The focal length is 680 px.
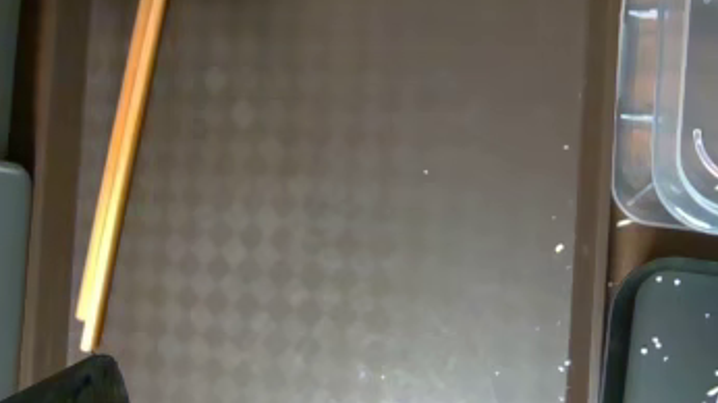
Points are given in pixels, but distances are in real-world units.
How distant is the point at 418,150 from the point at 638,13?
0.385 feet

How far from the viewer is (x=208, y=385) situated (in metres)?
0.364

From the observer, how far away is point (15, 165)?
1.320 ft

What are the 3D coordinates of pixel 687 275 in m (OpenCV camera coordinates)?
(0.141, 0.032, 0.274)

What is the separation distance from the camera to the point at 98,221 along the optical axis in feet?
1.270

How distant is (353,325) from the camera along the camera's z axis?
33.3 cm

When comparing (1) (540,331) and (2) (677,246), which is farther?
(1) (540,331)

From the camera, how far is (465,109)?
310mm

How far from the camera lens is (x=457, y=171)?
0.312 m

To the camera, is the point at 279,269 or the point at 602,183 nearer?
the point at 602,183

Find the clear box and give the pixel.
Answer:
[685,156]

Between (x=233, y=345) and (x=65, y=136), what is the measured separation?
0.503 ft

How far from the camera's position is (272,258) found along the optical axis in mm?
350

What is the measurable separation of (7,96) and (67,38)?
46 millimetres

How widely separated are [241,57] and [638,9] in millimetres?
198

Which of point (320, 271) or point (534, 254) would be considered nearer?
point (534, 254)

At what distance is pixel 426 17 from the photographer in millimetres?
318

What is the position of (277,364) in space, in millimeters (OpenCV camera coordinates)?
(-39, 81, 349)
